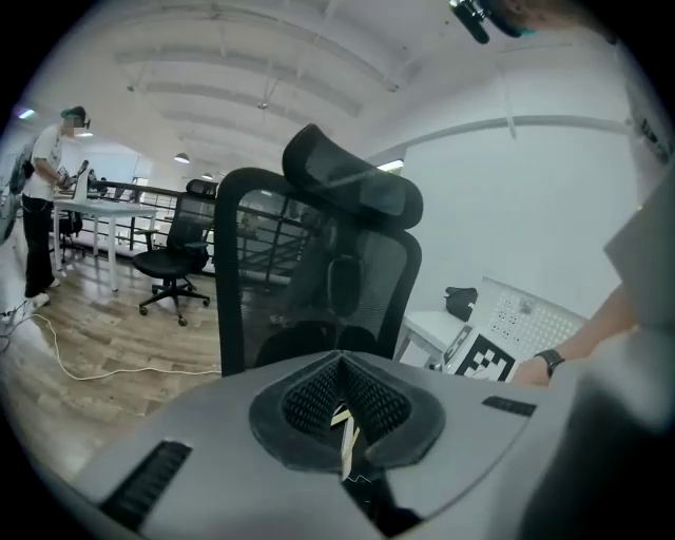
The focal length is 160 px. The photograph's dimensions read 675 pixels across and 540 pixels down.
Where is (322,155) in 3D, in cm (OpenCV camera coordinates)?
(-3.9, -22.4, 27.1)

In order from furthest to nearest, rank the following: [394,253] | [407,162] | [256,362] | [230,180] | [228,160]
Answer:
[228,160]
[407,162]
[394,253]
[256,362]
[230,180]

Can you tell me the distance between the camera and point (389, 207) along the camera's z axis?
14.22 inches

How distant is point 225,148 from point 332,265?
22.674 feet

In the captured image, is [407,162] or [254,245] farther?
[407,162]

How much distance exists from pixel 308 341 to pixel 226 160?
7.332 meters

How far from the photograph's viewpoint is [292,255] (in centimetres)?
28.9

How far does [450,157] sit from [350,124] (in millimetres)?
2929

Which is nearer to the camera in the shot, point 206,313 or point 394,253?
point 394,253

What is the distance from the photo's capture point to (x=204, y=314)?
3.616 ft

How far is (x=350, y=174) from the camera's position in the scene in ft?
1.016

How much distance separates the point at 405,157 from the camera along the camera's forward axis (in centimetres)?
140.7

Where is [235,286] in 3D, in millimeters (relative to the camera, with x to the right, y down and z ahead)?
(-173, 26, 231)

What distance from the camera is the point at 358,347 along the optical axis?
0.376m

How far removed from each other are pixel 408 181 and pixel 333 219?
23.2 cm

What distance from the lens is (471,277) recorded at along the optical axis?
80.1 cm

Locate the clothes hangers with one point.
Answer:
[345,429]

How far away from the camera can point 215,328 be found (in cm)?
102.3
